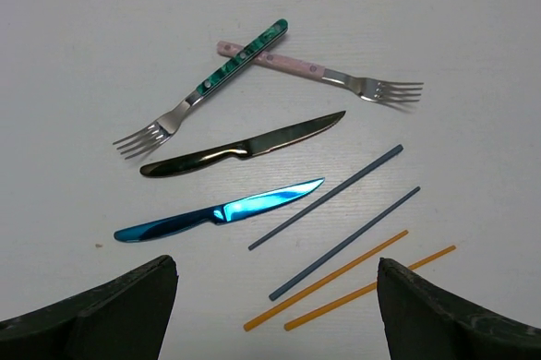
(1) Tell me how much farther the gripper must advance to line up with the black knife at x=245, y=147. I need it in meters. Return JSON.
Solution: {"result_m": 0.213}
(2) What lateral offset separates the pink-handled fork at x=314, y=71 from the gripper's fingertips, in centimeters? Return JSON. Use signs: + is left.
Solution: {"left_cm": -3.0}
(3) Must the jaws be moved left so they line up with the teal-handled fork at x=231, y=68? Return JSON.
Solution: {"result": true}
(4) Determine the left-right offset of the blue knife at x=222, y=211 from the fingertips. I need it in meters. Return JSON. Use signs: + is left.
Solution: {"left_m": 0.062}
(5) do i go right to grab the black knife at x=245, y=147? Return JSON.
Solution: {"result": false}
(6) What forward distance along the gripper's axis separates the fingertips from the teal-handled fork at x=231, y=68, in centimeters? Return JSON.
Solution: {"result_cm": 27.1}
